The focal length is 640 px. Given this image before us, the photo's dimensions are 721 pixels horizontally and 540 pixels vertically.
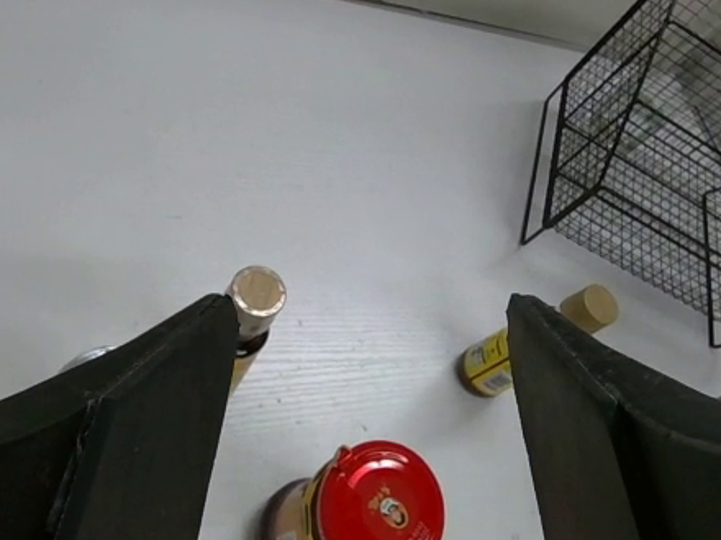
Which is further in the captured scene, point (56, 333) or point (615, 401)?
point (56, 333)

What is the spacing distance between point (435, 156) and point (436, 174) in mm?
22

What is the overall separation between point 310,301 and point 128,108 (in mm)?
209

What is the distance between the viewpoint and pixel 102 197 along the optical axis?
46.8 centimetres

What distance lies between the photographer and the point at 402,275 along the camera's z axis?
21.29 inches

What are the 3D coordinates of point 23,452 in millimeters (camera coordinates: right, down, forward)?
(-34, 19, 68)

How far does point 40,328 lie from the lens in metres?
0.415

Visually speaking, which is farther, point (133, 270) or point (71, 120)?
point (71, 120)

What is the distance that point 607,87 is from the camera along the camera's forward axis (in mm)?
702

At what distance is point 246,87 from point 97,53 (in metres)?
0.121

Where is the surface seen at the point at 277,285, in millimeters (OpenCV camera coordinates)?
(-41, 7, 323)

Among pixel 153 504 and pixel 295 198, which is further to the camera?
pixel 295 198

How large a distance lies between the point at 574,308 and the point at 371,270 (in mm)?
178

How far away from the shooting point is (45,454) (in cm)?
7.2

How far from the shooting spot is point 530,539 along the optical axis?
480 millimetres

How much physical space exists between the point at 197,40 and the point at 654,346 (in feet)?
1.704

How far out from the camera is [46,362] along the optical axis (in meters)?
0.408

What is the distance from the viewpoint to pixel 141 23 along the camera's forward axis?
548 mm

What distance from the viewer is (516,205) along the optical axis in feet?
2.075

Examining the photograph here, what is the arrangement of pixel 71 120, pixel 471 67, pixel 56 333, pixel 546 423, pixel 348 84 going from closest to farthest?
pixel 546 423
pixel 56 333
pixel 71 120
pixel 348 84
pixel 471 67

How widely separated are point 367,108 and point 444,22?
19.0 centimetres

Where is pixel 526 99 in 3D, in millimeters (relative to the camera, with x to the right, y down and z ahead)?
(191, -196, 715)

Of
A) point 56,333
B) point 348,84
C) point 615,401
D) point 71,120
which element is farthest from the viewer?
point 348,84
